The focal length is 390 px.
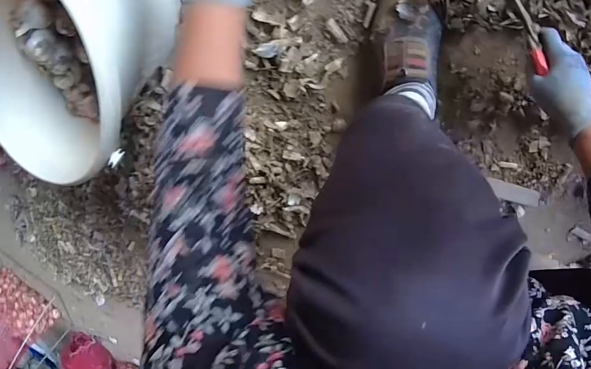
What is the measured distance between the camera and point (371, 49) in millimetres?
498

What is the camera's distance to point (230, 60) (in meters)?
0.320

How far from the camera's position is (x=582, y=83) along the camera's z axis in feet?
1.103

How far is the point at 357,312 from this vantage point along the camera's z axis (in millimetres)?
149

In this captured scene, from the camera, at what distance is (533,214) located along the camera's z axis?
63.2 cm

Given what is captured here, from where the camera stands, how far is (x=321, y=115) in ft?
2.011

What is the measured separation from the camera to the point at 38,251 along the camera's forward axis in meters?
1.199

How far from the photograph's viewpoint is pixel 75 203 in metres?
0.939

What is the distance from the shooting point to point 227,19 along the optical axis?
0.310 meters
